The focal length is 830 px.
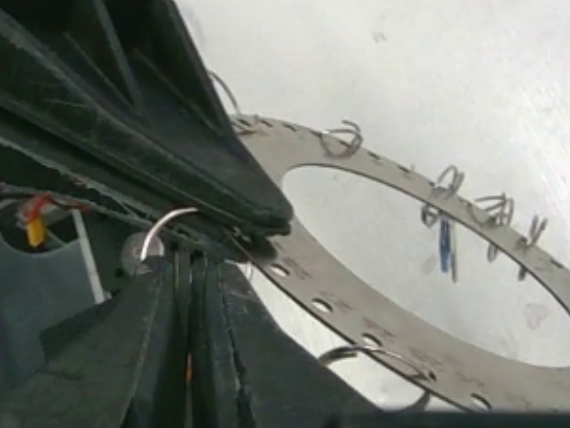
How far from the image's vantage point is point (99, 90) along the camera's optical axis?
0.18 metres

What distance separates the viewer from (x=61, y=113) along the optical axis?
6.55 inches

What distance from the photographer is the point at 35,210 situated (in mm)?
531

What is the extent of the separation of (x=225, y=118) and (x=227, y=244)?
35mm

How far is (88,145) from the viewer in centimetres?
16.8

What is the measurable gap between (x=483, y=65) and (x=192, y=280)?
14.93 inches

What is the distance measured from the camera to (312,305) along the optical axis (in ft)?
0.55

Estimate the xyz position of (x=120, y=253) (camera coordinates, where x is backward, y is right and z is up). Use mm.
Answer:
(-519, -105, -25)

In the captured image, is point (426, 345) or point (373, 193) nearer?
point (426, 345)

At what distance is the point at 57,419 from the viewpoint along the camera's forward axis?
0.08 meters

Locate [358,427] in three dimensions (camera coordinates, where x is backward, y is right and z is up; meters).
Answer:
(-0.039, 0.003, -0.010)

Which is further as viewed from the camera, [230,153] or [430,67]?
[430,67]

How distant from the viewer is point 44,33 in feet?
0.63

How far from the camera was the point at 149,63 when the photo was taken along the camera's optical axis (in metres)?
0.21

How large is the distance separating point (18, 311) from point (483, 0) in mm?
353

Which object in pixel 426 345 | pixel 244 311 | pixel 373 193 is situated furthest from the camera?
pixel 373 193

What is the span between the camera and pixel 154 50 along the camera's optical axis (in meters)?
0.21

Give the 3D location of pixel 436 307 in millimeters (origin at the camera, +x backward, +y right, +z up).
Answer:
(-458, 80, -50)

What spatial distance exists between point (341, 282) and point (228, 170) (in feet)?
0.11

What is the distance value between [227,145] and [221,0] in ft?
1.27

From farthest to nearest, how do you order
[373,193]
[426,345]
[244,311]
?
[373,193] > [426,345] > [244,311]

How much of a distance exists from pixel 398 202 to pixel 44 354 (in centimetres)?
24.2
